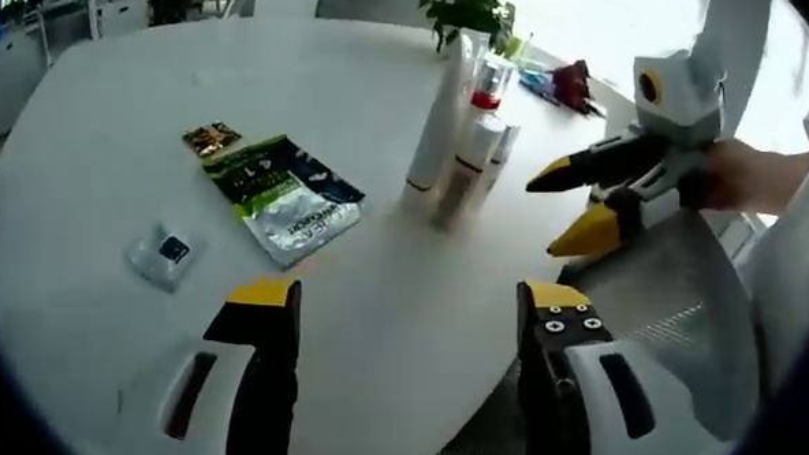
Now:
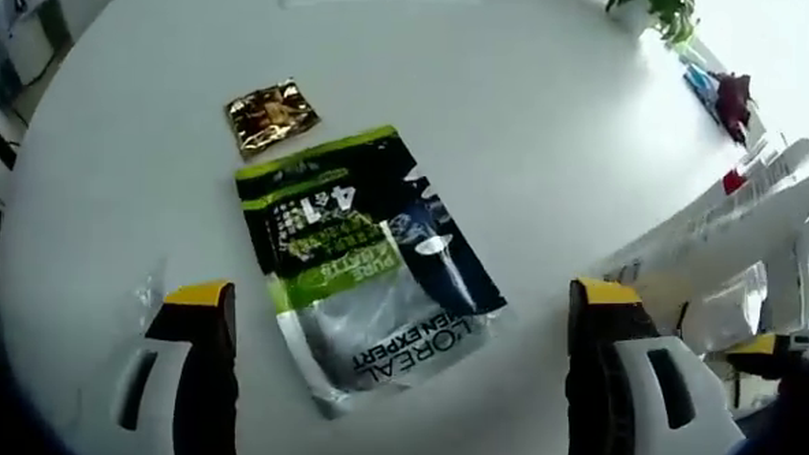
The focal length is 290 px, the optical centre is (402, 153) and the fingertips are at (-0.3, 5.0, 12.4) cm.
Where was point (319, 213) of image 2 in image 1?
[254, 171]
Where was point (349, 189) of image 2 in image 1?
[267, 161]
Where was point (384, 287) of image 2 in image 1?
[296, 195]
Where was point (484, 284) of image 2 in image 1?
[352, 191]
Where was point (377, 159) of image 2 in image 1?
[280, 148]
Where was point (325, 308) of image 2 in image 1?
[267, 209]
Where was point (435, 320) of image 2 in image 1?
[328, 207]
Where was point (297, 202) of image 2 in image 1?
[241, 169]
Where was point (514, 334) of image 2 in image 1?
[377, 213]
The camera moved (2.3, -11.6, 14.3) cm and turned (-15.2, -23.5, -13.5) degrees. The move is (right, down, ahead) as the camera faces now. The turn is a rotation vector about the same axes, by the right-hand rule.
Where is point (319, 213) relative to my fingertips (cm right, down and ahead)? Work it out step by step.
Match in image 1: (254, 171)
Lens distortion: small
With the camera's turn undone = (254, 171) rotated by (15.2, 23.5, 13.5) degrees = (390, 76)
Shift in y = 76 - 213 = -137 px
Pixels from centre = 76 - 153 = -77 px
Depth = (focal length · move down - pixels from centre · move ahead) / shift = (290 · (-11.6) - (-77) · 14.3) / (-137) = (-3364 - (-1101.1)) / (-137) = -2262.9 / (-137) = 16.5 cm
Right of the camera ≈ -4.9 cm
Down from the camera ≈ 3.6 cm
From the fingertips = (right, down, depth) - fingertips = (-4.9, 3.6, 16.5) - (-0.3, 5.0, 12.4) = (-4.6, -1.4, 4.1) cm
Between the fingers? no
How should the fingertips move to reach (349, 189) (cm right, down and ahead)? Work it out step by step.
Match in image 1: (267, 161)
Lens distortion: small
With the camera's turn undone = (267, 161) rotated by (15.2, 23.5, 13.5) degrees = (402, 69)
Shift in y = 69 - 189 = -120 px
Pixels from centre = 69 - 153 = -84 px
Depth = (focal length · move down - pixels from centre · move ahead) / shift = (290 · (-11.6) - (-84) · 14.3) / (-120) = (-3364 - (-1201.2)) / (-120) = -2162.8 / (-120) = 18.0 cm
Right of the camera = (x - centre x) · depth / focal length = (349 - 402) · 18.0 / 290 = -3.3 cm
Down from the camera = (y - centre y) · depth / focal length = (189 - 153) · 18.0 / 290 = 2.2 cm
From the fingertips = (right, down, depth) - fingertips = (-3.3, 2.2, 18.0) - (-0.3, 5.0, 12.4) = (-3.0, -2.8, 5.6) cm
Between the fingers? no
